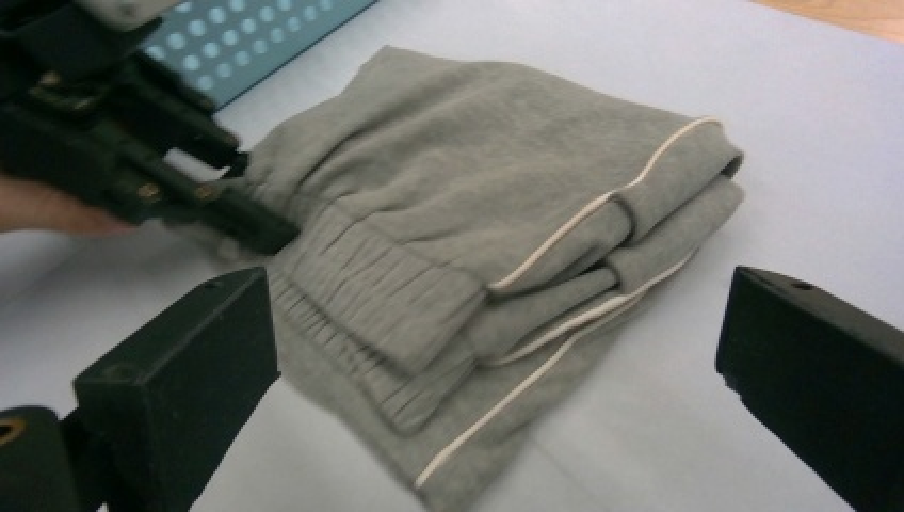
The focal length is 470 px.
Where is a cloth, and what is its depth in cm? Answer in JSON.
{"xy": [499, 197], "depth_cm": 20.9}
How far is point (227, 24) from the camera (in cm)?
29.1
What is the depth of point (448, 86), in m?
0.25
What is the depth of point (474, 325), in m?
0.17
